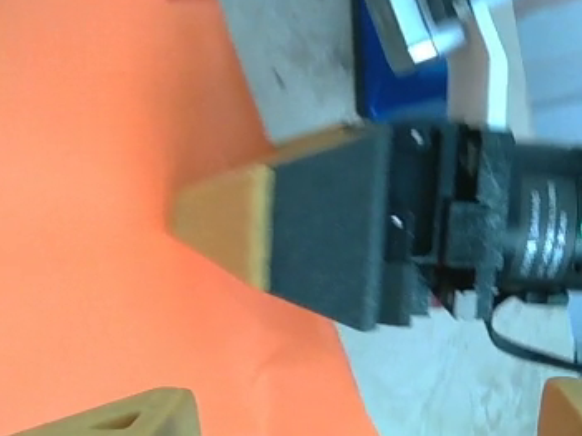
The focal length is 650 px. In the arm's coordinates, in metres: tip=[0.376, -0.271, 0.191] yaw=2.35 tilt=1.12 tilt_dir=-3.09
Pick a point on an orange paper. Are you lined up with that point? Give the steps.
Orange paper: at (38, 78)
Where the gripper would land if it went straight down: (6, 385)
Offset right in the image ≈ -0.005 m (as if seen from straight overhead; perspective puts the point's pixel right of the landing spot)
Offset up in the image ≈ 0.076 m
Image right, in the arm's axes = (cos(yaw), sin(yaw)) = (cos(2.35), sin(2.35)) = (-0.703, 0.711)
Image up, in the arm's axes = (-sin(yaw), cos(yaw)) = (-0.711, -0.703)
Move = offset right × image right + offset up × image up = -0.005 × (-0.703, 0.711) + 0.076 × (-0.711, -0.703) = (-0.051, -0.057) m
New position = tip + move = (0.376, -0.271) + (-0.051, -0.057) = (0.325, -0.328) m
Distance to move = √((-0.051)² + (-0.057)²) = 0.076 m
Lined up (within 0.02 m)? 0.076 ≥ 0.02, so no
